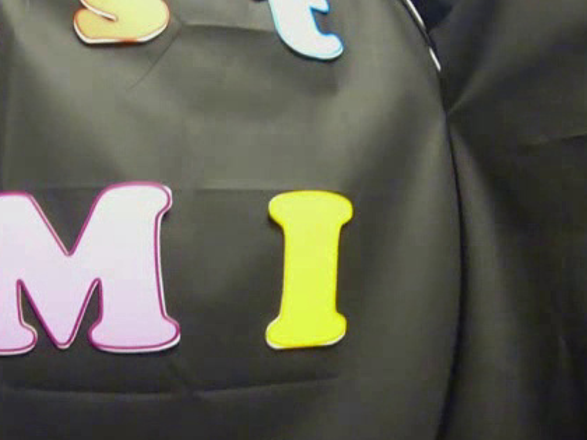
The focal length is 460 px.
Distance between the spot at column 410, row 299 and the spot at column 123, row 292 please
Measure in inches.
20.2 inches
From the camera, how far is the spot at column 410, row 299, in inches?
32.6 inches
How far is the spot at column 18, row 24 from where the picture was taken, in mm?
725 millimeters
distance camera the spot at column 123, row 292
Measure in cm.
67.4 centimeters
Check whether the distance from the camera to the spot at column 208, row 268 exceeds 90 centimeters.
No
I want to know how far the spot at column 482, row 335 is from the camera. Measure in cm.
80.6 centimeters
